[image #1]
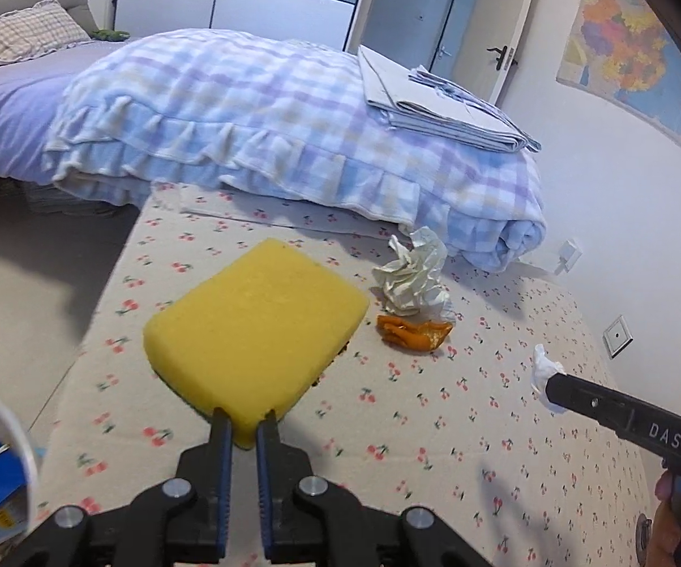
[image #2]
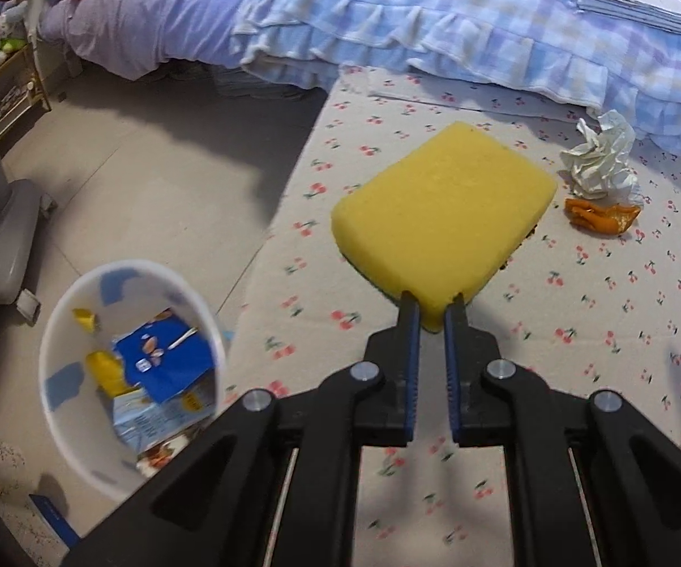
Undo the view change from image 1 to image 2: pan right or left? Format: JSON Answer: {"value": "right"}
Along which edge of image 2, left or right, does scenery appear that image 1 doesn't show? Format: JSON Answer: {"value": "left"}
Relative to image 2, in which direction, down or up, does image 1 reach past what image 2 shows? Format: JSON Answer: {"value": "up"}
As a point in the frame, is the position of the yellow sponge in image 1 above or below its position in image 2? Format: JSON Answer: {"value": "below"}
